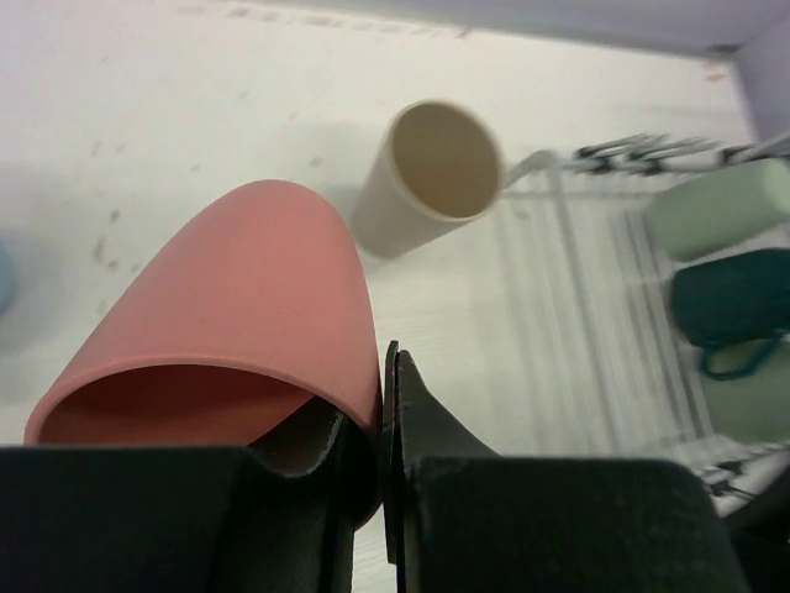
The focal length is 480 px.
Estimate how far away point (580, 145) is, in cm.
54.3
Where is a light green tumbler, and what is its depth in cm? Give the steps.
Pixel: (725, 206)
Endpoints: (710, 173), (736, 243)
Size in the image = √((736 - 710)² + (243 - 173)²) = 75 px
Real size ≈ 7.0 cm
Depth = focal length × real size / size in the image = 480 × 7.0 / 75 = 44.8 cm
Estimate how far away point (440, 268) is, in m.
0.444
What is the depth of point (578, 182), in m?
0.528
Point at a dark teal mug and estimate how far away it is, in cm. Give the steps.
Pixel: (728, 302)
Endpoints: (725, 258), (752, 373)
Size in the image = √((752 - 725)² + (373 - 258)²) = 118 px
Real size ≈ 10.4 cm
Depth = focal length × real size / size in the image = 480 × 10.4 / 118 = 42.3 cm
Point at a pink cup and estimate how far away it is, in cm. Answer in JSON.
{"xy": [245, 321], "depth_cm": 10.2}
